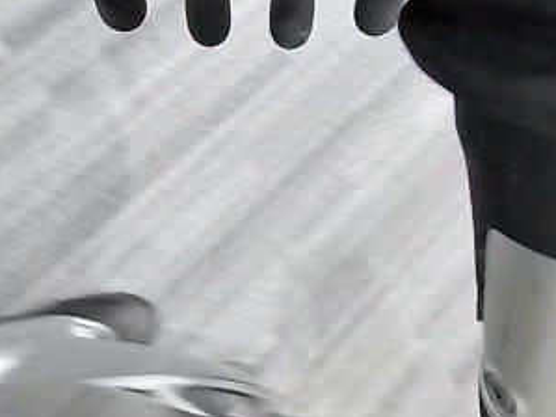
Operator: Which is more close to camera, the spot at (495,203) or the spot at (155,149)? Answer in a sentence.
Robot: The nearer one is the spot at (495,203).
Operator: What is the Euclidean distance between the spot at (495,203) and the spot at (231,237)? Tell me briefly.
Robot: Just about 0.471 m.
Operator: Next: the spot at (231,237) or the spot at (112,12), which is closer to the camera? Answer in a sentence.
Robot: The spot at (112,12) is in front.
